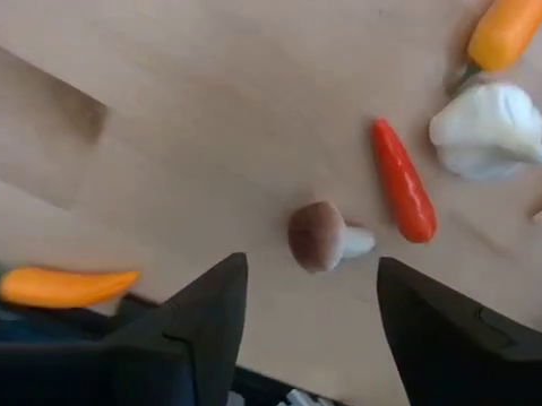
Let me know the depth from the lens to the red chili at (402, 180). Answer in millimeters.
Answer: 138 millimeters
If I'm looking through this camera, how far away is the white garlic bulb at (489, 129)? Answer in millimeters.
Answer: 122 millimeters
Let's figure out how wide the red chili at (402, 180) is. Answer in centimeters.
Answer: 1.4 centimeters
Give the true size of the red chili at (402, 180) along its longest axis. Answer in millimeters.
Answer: 52 millimeters
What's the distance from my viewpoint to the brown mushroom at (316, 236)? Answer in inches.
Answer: 5.3 inches
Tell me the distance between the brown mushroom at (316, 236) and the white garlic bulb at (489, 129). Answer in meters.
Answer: 0.069 meters
